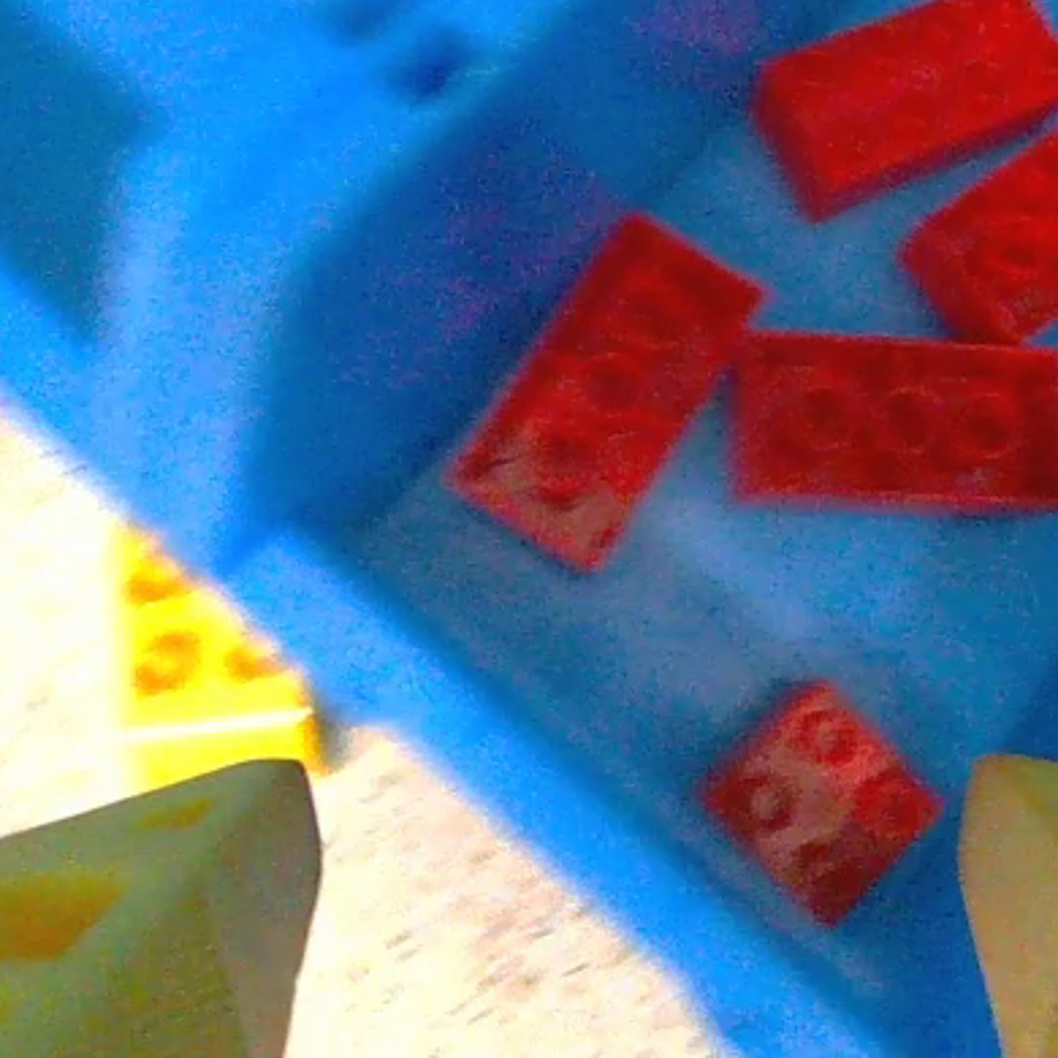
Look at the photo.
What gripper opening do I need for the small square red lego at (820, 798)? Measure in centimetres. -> 3.3 centimeters
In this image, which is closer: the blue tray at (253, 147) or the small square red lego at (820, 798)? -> the blue tray
